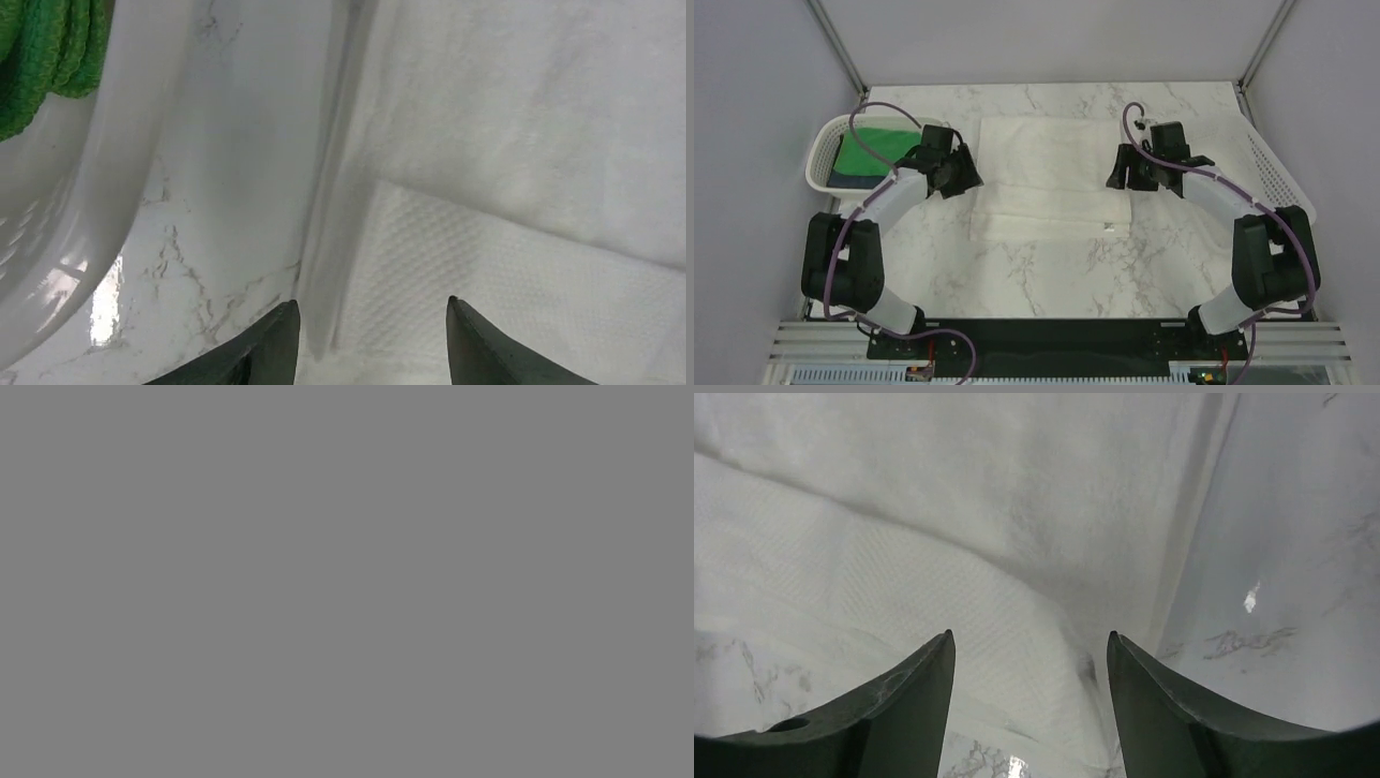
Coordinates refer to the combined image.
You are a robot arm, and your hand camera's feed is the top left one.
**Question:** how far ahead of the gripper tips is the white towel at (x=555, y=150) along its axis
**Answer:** The white towel at (x=555, y=150): 3.9 inches.

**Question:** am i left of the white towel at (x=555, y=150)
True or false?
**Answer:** True

